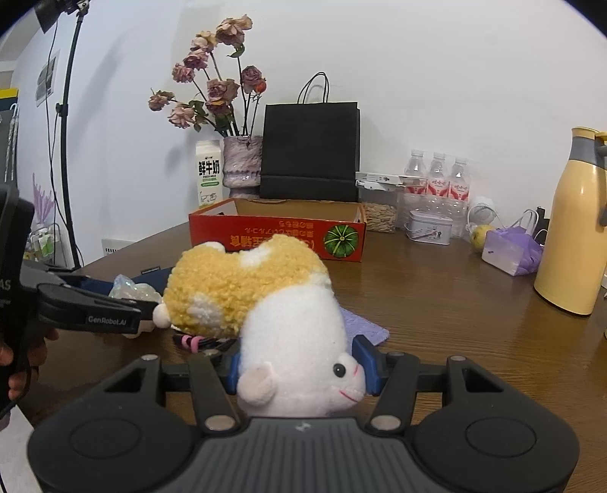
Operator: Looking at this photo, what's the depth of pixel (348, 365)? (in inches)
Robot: 4.2 in.
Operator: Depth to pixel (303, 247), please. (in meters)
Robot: 0.152 m.
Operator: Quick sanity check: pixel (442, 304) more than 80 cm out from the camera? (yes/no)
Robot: No.
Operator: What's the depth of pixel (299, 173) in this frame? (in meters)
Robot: 0.683 m.
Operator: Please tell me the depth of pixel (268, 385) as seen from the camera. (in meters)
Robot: 0.093 m.
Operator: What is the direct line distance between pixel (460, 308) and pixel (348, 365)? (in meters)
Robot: 0.298 m.
